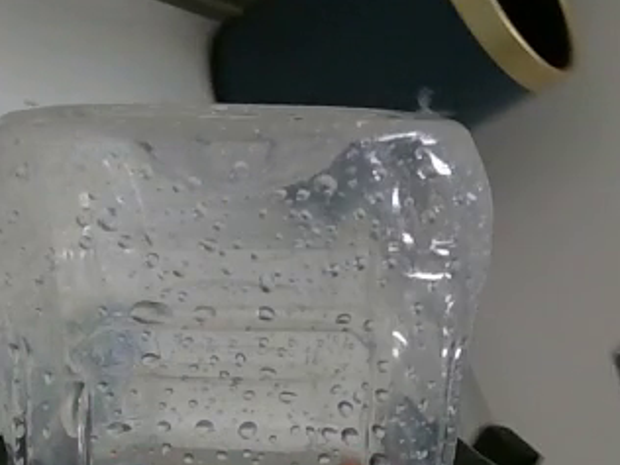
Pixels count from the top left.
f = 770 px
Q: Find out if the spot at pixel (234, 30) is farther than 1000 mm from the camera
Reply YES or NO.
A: NO
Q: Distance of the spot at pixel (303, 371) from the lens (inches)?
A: That's 3.2 in.
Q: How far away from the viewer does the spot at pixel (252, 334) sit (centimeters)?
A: I'd estimate 8.3 cm.
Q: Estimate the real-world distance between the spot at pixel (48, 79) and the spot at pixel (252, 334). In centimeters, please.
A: That's roughly 57.0 cm.
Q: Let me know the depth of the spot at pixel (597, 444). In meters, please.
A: I'd estimate 0.790 m.
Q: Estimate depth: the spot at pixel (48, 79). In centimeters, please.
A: Maybe 60.2 cm.
